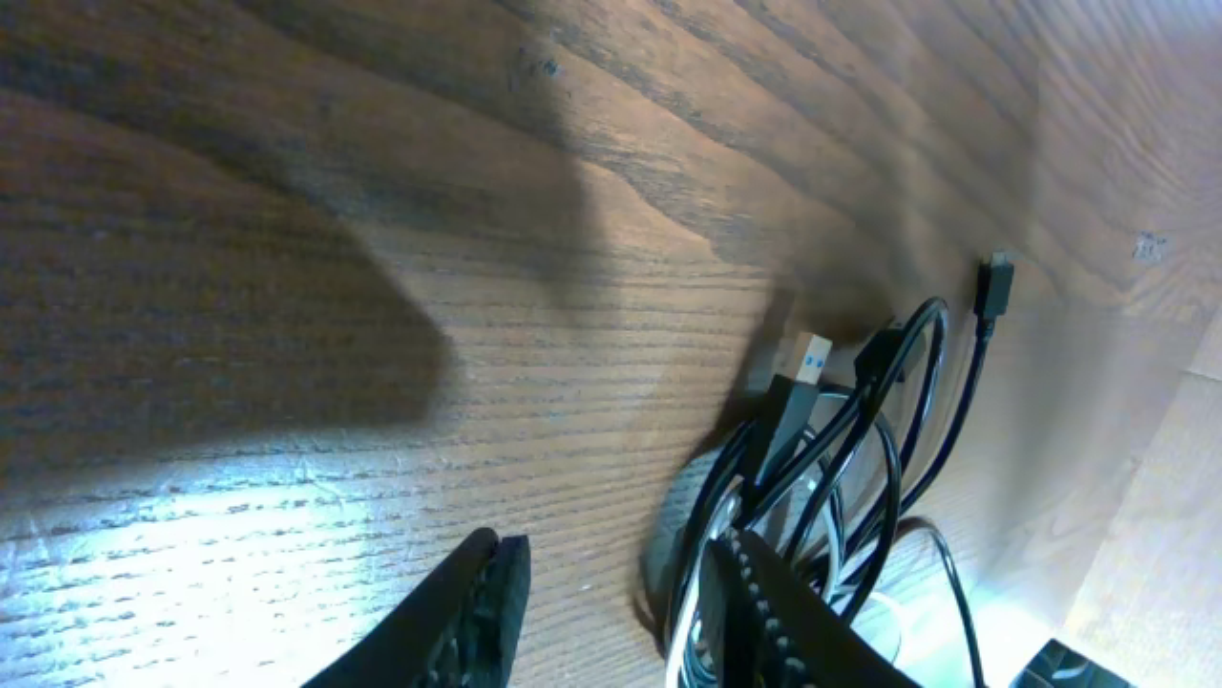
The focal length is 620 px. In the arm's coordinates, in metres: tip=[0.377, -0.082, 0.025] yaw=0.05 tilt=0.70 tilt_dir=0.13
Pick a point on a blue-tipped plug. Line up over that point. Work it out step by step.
Blue-tipped plug: at (812, 360)
Where the gripper would land: (494, 464)
Gap right in the image ≈ 0.086 m
Gap up in the image ≈ 0.002 m
Image right, in the arm's axes = (cos(yaw), sin(yaw)) = (cos(0.05), sin(0.05)) = (0.999, 0.050)
Image up, in the arm's axes = (-sin(yaw), cos(yaw)) = (-0.050, 0.999)
Move = gap right × image right + gap up × image up = 0.086 × (0.999, 0.050) + 0.002 × (-0.050, 0.999) = (0.086, 0.006) m
Target = tip + move = (0.377, -0.082) + (0.086, 0.006) = (0.463, -0.076) m
Length of the move = √(0.086² + 0.006²) = 0.086 m
Lined up already (within 0.02 m)? 0.086 ≥ 0.02, so no
